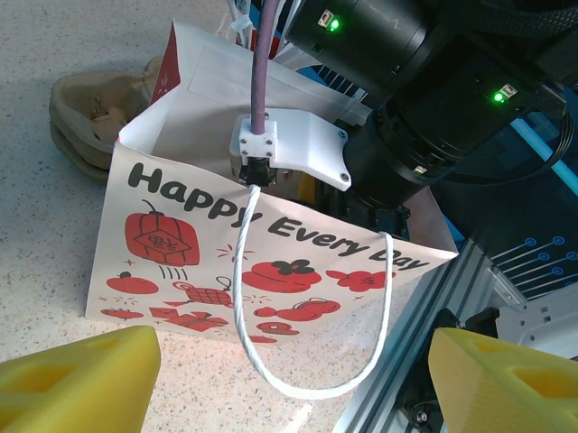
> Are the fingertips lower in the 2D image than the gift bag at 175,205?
Yes.
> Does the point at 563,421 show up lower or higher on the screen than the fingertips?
Lower.
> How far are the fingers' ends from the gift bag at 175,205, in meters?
0.112 m.
